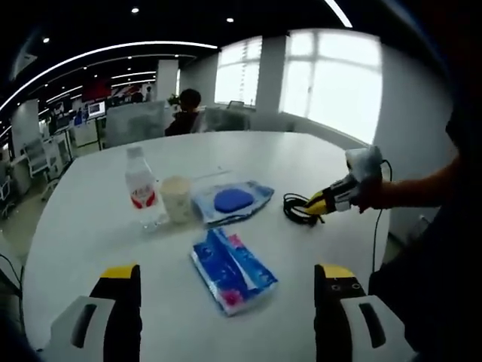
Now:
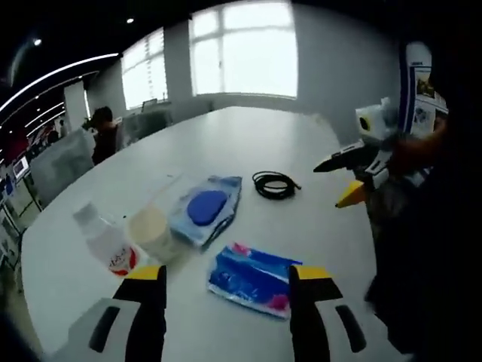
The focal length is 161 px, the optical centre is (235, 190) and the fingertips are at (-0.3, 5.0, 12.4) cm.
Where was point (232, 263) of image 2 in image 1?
[217, 244]
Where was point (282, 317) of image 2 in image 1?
[226, 311]
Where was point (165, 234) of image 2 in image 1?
[184, 196]
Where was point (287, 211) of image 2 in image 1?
[297, 234]
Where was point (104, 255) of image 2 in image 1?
[133, 183]
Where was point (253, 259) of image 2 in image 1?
[238, 251]
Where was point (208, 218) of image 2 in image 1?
[227, 208]
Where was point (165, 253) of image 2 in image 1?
[178, 213]
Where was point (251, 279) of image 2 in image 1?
[225, 266]
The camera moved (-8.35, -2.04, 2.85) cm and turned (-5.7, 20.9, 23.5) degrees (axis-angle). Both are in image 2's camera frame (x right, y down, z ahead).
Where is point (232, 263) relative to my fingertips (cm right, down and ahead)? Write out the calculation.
Same point in image 1: (217, 244)
Lens distortion: small
Without the rotation = (217, 244) rotated by (5.7, -20.9, -23.5) degrees = (178, 246)
Shift in x = 178 − 232 = -54 px
Pixels from centre = 178 − 235 = -57 px
Depth = (focal length × move right − pixels from centre × move ahead) / shift = (161 × (-8.35) − (-57) × 2.85) / (-54) = (-1344.35 − (-162.45)) / (-54) = -1181.9 / (-54) = 21.9 cm
Right of the camera ≈ -0.4 cm
Down from the camera ≈ 10.7 cm
From the fingertips = (right, down, depth) − fingertips = (-0.4, 10.7, 21.9) − (-0.3, 5.0, 12.4) = (-0.1, 5.7, 9.5) cm
Between the fingers? no
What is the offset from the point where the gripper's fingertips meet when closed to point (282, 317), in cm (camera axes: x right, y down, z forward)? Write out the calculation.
Same point in image 1: (226, 311)
Lens distortion: too large to triangulate
Depth by eye ≈ 17.2 cm
Right of the camera ≈ 6.8 cm
Down from the camera ≈ 18.3 cm
From the fingertips = (right, down, depth) − fingertips = (6.8, 18.3, 17.2) − (-0.3, 5.0, 12.4) = (7.1, 13.3, 4.8) cm
Between the fingers? no
